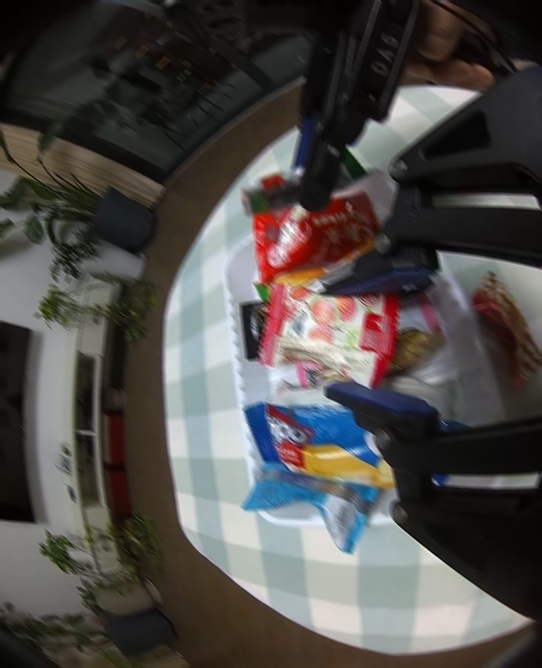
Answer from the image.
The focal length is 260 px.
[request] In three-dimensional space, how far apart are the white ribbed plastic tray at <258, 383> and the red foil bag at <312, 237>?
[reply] roughly 14.8 centimeters
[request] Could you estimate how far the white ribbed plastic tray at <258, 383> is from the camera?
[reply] roughly 25.6 centimeters
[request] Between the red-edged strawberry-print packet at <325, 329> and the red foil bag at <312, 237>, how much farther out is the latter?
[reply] roughly 6.7 centimeters
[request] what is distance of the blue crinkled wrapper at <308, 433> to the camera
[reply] roughly 15.5 centimeters
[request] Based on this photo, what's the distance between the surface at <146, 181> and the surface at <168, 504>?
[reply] roughly 260.0 centimeters
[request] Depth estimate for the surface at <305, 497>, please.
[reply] roughly 14.9 centimeters
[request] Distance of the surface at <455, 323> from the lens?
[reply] roughly 14.6 centimeters
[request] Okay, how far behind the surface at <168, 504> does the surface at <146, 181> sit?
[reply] roughly 80.9 centimeters
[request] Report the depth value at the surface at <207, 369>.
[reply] roughly 33.6 centimeters
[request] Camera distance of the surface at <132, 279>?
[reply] roughly 177.8 centimeters
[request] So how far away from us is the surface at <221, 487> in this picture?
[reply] roughly 28.1 centimeters
